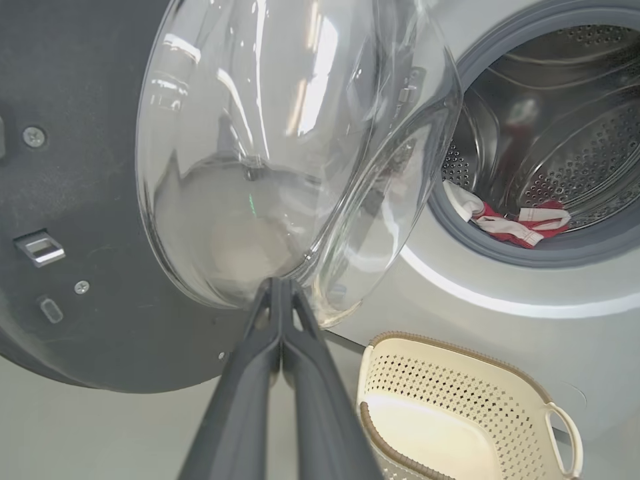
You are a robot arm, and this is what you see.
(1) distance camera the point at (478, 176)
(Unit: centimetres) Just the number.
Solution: 69.8
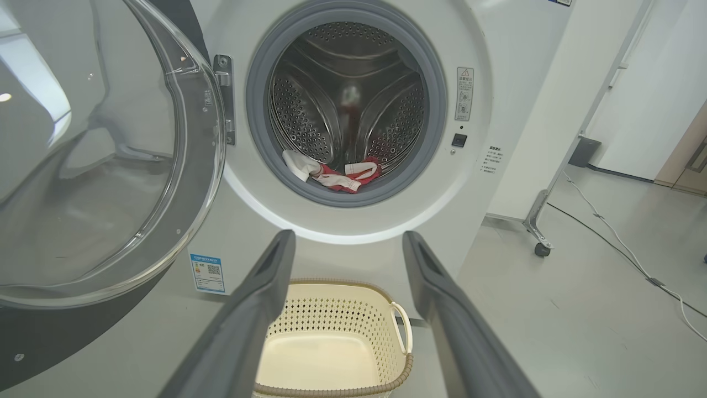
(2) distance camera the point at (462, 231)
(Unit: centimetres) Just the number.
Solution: 50.4
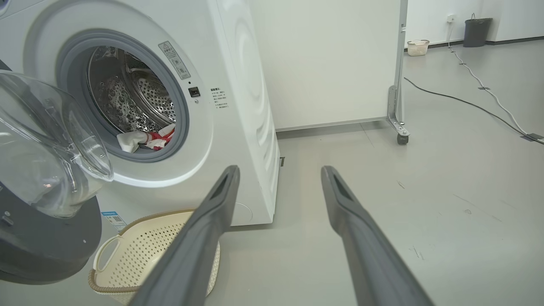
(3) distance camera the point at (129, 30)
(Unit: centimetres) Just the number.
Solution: 38.5
